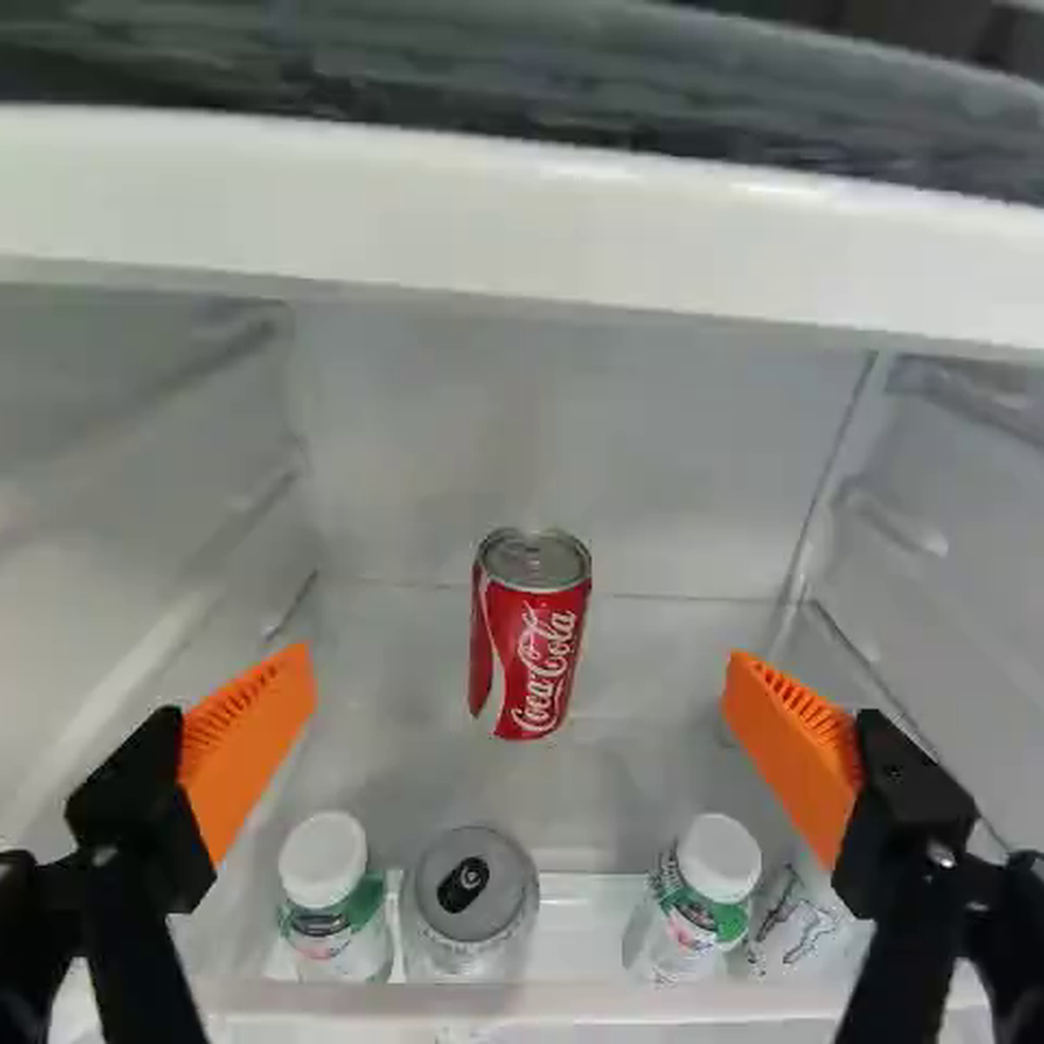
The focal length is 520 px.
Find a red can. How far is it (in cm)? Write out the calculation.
Position in the image: (531, 631)
Endpoints: (523, 741), (533, 532)
Apparent size = √((533 - 523)² + (741 - 532)²) = 209 px
Physical size ≈ 11.1 cm
Depth = focal length × physical size / apparent size = 520 × 11.1 / 209 = 27.6 cm
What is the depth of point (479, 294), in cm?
6.6
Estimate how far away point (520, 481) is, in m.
0.366
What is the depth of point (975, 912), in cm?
9.7
